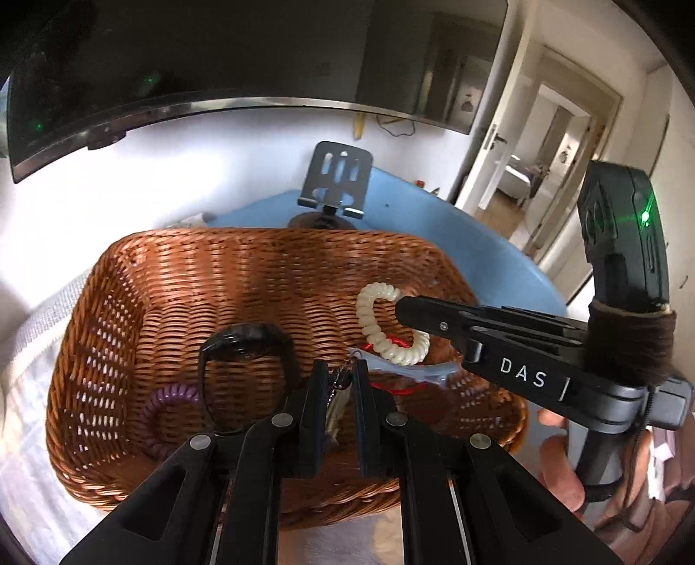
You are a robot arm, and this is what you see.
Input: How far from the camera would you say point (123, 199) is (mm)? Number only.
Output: 186
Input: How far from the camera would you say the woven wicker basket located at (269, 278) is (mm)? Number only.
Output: 214
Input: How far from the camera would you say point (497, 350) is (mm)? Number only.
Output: 82
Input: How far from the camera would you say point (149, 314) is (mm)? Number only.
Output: 178
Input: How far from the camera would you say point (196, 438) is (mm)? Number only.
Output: 66
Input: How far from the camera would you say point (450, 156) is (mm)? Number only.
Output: 1027
